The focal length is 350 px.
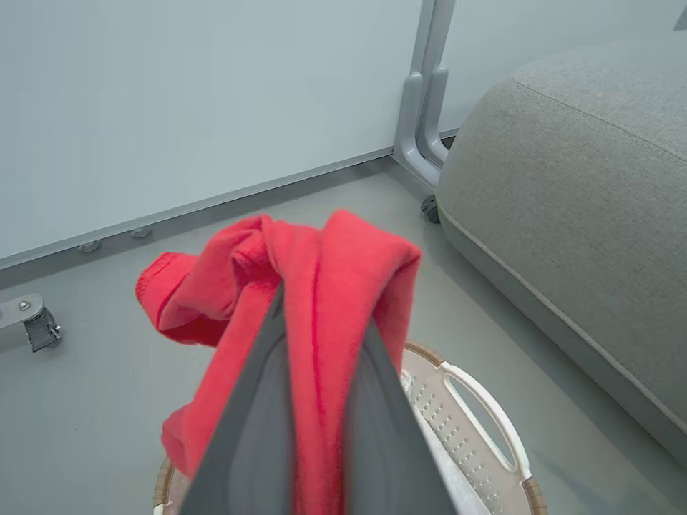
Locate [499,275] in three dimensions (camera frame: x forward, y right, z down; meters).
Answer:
(0.546, 0.232, 0.027)

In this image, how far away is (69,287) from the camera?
0.564 m

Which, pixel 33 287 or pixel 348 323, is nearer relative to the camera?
pixel 348 323

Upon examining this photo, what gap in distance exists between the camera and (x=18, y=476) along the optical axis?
382 millimetres

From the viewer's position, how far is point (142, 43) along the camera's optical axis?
41.6 centimetres

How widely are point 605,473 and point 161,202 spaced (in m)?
0.756

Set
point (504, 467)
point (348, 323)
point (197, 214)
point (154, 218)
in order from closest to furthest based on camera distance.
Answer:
point (348, 323) < point (504, 467) < point (154, 218) < point (197, 214)

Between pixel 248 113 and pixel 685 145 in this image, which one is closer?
pixel 685 145

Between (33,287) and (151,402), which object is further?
(33,287)

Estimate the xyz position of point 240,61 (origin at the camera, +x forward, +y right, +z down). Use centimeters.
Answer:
(50.0, -15.3, -29.6)

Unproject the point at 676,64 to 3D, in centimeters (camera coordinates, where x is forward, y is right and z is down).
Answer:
(42.7, 40.0, -23.2)

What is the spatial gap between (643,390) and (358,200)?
54.6 centimetres

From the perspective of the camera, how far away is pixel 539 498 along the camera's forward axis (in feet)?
0.983

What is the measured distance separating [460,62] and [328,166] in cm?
35.5

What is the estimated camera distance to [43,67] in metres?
0.374

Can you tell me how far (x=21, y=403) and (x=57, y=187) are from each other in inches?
12.36

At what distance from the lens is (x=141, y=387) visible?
47.0 centimetres

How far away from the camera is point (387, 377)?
72mm

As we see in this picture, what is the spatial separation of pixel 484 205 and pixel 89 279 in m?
0.668

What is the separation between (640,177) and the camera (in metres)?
0.360

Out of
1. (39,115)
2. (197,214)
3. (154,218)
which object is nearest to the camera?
(39,115)

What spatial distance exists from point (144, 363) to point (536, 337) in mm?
606

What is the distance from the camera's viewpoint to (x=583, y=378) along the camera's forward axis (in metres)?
0.545
